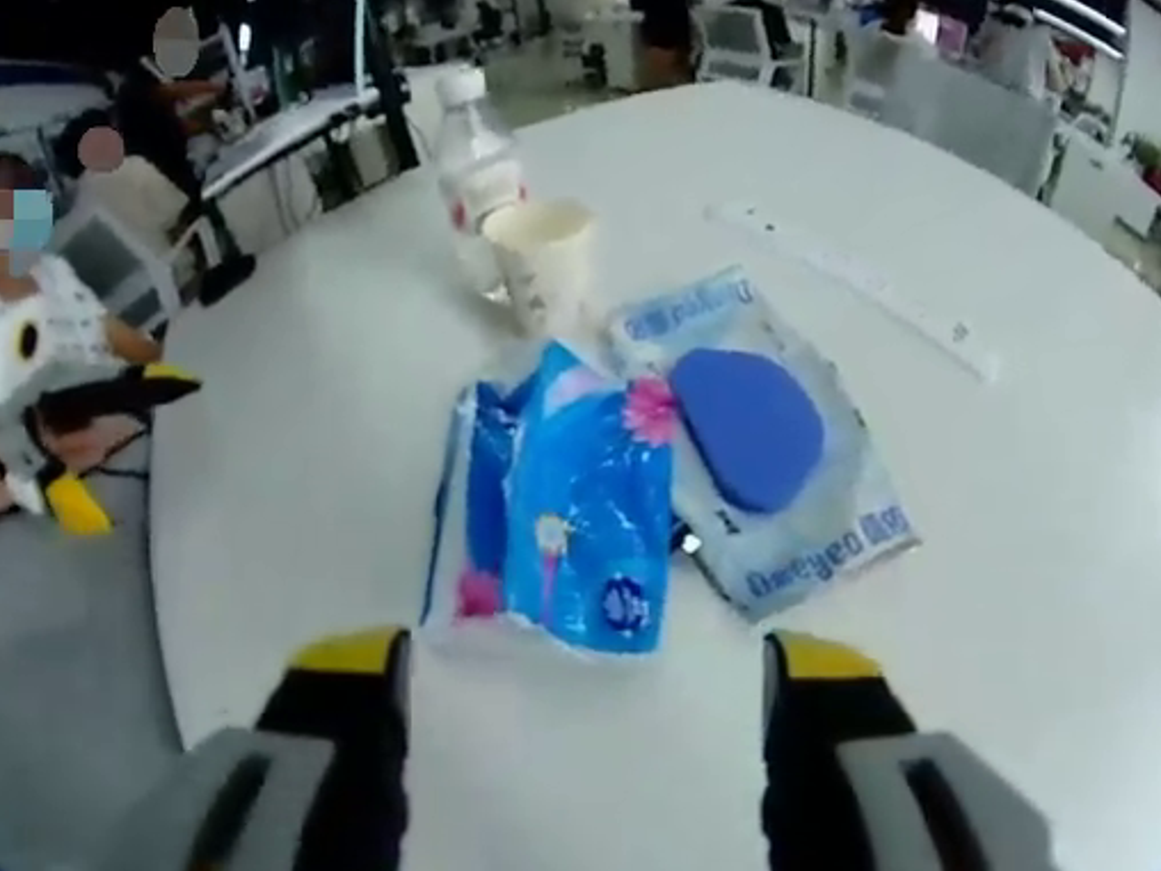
To set a sponge in the opposite half of the image from the wet-wipe pouch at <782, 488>, should the robot put it in the left or right half?
Answer:
left
Placing cropped thumbnails of the bottle at <478, 168> and the white power strip side by side in their original left-to-right order, which would be at the right end, the white power strip or the bottle at <478, 168>?
Answer:
the white power strip
Working rightmost-first in the camera view, which should be grasped before the other, the white power strip or the paper cup?
Answer:
the white power strip
Rotate this picture by 180°. Which side is the wet-wipe pouch on relative to the paper cup, right or left?
Answer:
left
If the picture were mirrored top-to-bottom, would the white power strip then sit nearer the top edge than the wet-wipe pouch?
Answer:
no
